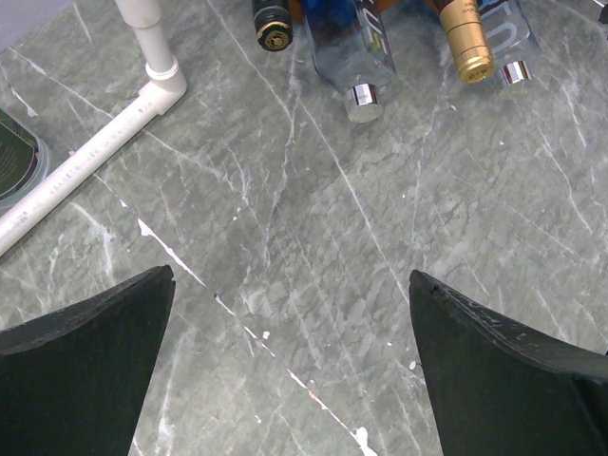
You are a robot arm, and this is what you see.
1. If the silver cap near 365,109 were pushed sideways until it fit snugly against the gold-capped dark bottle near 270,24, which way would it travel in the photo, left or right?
left
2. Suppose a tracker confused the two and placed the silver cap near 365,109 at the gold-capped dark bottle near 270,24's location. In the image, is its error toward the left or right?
left
